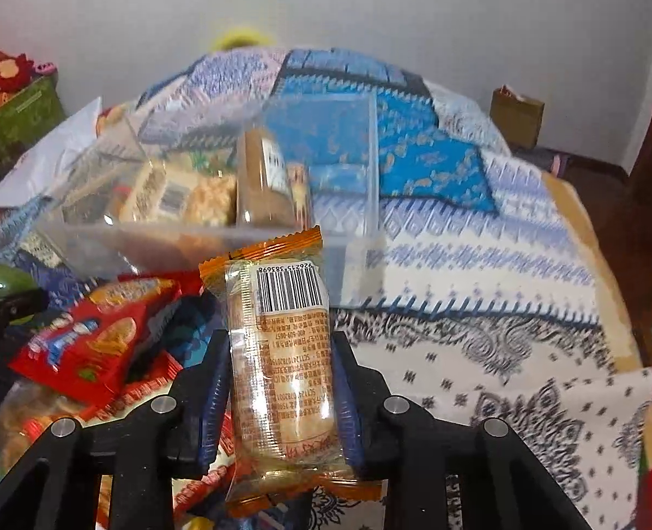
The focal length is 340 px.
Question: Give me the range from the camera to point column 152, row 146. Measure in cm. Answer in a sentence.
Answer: In this image, the depth of point column 152, row 146 is roughly 38.1cm.

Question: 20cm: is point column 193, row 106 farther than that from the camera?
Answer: yes

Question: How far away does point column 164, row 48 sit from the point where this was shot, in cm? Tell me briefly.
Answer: Point column 164, row 48 is at a depth of 107.9cm.

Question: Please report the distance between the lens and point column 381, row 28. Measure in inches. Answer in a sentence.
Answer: Point column 381, row 28 has a depth from the camera of 41.5in.

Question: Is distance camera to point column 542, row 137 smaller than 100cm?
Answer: no

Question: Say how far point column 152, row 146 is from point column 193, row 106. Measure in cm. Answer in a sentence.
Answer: In the real scene, point column 152, row 146 and point column 193, row 106 are separated by 8.9cm, point to point.

